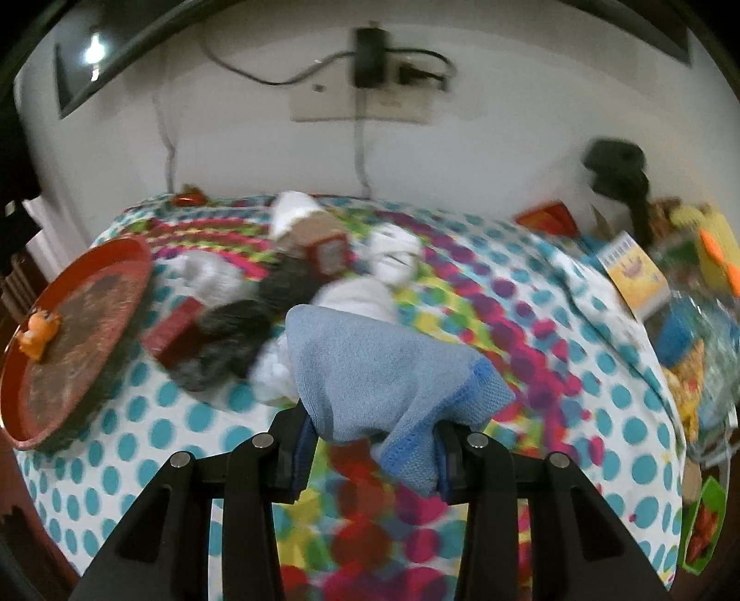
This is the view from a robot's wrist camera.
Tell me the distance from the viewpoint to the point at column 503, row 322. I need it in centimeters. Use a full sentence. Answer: Along the camera's viewing axis, the point at column 503, row 322 is 21.7 centimeters out.
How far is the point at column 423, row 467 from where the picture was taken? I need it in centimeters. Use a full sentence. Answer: The z-distance from the camera to the point at column 423, row 467 is 8.2 centimeters.
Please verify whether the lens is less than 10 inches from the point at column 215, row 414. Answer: Yes
